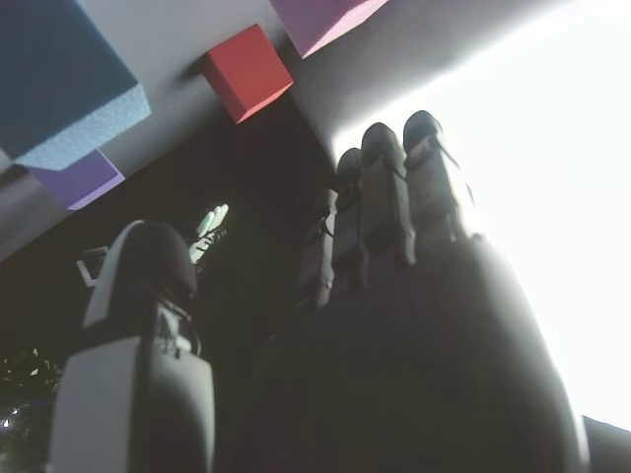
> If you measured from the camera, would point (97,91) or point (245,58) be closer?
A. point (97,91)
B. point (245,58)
A
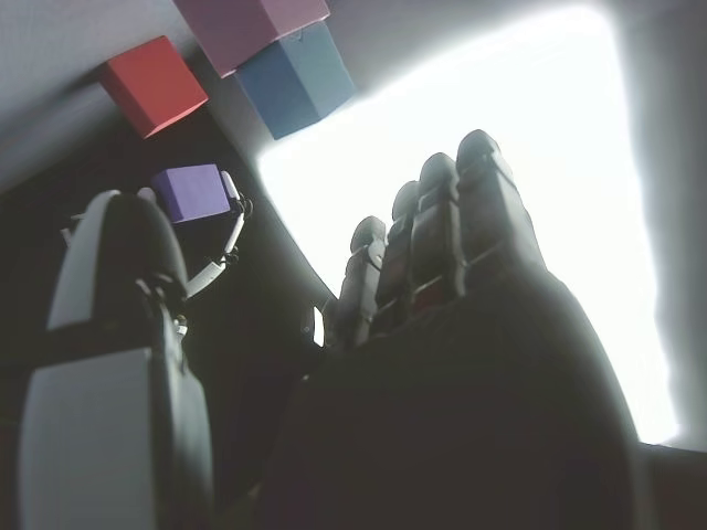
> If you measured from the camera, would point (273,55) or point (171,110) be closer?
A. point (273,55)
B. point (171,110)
A
